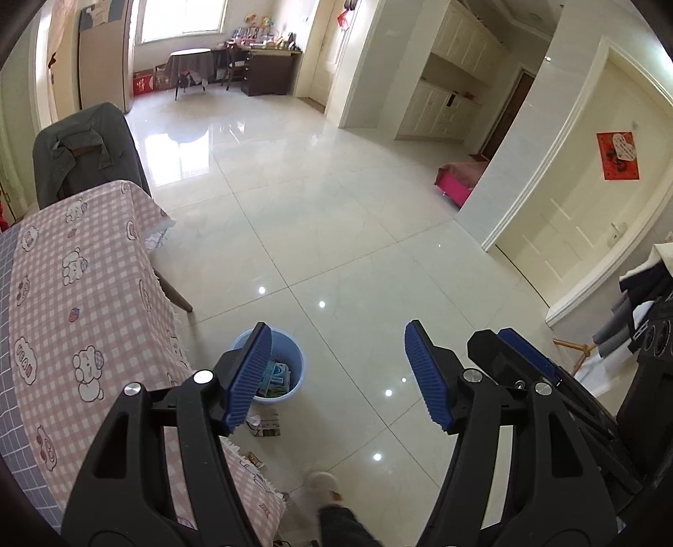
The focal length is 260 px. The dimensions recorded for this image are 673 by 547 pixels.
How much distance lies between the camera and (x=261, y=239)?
1.379 m

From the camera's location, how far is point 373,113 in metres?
2.894

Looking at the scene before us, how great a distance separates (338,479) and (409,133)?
11.591ft

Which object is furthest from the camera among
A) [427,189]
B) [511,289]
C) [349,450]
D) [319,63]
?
[319,63]

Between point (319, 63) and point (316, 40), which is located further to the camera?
point (319, 63)

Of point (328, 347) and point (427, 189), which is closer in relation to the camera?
point (328, 347)

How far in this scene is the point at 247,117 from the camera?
247.2 centimetres

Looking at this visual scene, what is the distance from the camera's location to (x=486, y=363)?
0.110m

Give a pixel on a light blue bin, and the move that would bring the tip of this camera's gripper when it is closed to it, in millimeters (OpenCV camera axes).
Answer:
[287,370], offset (-177, 357, 716)

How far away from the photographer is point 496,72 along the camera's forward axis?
2.884 metres

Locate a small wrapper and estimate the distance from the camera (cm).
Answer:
[254, 459], 69.3 cm

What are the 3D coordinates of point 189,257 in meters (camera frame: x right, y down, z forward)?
(-0.762, -0.014, 1.176)

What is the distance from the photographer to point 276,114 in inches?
104.95

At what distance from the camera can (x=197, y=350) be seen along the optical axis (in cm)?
90.2

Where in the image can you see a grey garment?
[88, 147]

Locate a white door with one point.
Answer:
(589, 202)

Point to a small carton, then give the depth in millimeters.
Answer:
[264,426], 774 millimeters

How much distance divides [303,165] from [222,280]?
1.231 m

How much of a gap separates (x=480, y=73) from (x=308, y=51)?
2.619 m

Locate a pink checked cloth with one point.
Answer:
(84,302)

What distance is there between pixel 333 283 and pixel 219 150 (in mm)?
1542

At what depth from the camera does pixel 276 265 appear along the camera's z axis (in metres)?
1.292

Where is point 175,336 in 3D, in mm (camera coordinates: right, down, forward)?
(-335, 157, 441)
